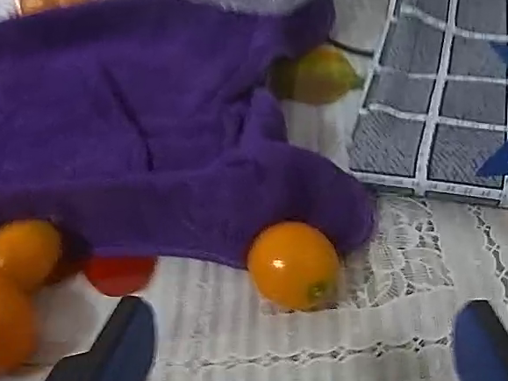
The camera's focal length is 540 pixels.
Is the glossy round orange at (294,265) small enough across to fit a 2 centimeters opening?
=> No.
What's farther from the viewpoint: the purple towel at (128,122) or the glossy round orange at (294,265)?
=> The purple towel.
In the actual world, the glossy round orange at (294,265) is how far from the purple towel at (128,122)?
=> Roughly 15.0 centimeters.
